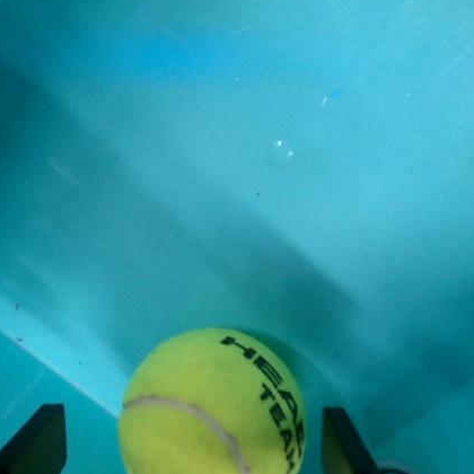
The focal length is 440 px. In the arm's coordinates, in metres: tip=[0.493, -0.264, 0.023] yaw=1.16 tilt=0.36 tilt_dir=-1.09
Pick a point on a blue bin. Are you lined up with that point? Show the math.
Blue bin: pixel (332, 172)
Spot straight below the gripper: (197, 416)
Offset right in the picture: about 0.043 m
Offset up in the picture: about 0.090 m
Picture right, in the arm's axes = (cos(yaw), sin(yaw)) = (cos(1.16), sin(1.16)) = (0.399, 0.917)
Picture up, in the arm's axes = (-sin(yaw), cos(yaw)) = (-0.917, 0.399)
Move = offset right * picture right + offset up * picture up = 0.043 * (0.399, 0.917) + 0.090 * (-0.917, 0.399) = (-0.065, 0.075) m
Target = tip + move = (0.493, -0.264) + (-0.065, 0.075) = (0.428, -0.189) m
Distance to move = sqrt((-0.065)^2 + 0.075^2) = 0.099 m
Lined up (within 0.02 m)? 0.099 >= 0.02, so no
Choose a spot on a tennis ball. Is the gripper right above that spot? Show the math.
Tennis ball: pixel (212, 422)
Spot straight below the gripper: (197, 416)
Offset right in the picture: about 0.013 m
Offset up in the picture: about 0.024 m
Picture right, in the arm's axes = (cos(yaw), sin(yaw)) = (cos(1.16), sin(1.16)) = (0.399, 0.917)
Picture up, in the arm's axes = (-sin(yaw), cos(yaw)) = (-0.917, 0.399)
Move = offset right * picture right + offset up * picture up = 0.013 * (0.399, 0.917) + 0.024 * (-0.917, 0.399) = (-0.017, 0.021) m
Target = tip + move = (0.493, -0.264) + (-0.017, 0.021) = (0.476, -0.243) m
Distance to move = sqrt((-0.017)^2 + 0.021^2) = 0.027 m
Lined up (within 0.02 m)? 0.027 >= 0.02, so no
